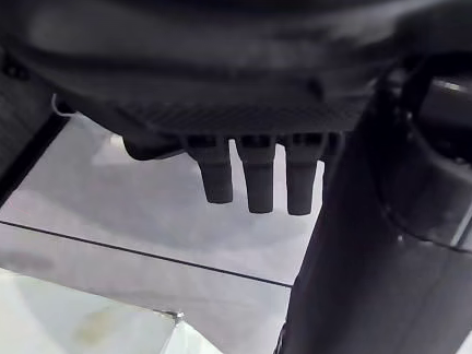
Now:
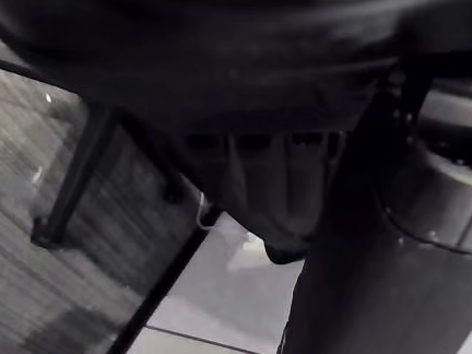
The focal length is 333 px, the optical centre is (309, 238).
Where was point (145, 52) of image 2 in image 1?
on the gripper
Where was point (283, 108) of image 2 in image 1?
on the gripper
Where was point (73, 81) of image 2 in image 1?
on the gripper
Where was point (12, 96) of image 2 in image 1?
out of view
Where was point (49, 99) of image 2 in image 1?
out of view
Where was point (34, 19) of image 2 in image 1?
on the gripper
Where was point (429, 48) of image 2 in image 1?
on the gripper
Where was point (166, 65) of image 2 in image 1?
on the gripper
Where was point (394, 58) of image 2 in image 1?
on the gripper
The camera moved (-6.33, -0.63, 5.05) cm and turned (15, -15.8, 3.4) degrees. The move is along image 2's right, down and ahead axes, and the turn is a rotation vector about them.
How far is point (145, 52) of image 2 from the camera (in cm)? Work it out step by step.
In image 1: it moves with the camera, so can't triangulate
Depth by eye: about 4.9 cm
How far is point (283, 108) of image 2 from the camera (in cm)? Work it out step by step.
In image 1: it moves with the camera, so can't triangulate
Depth by eye: about 6.2 cm
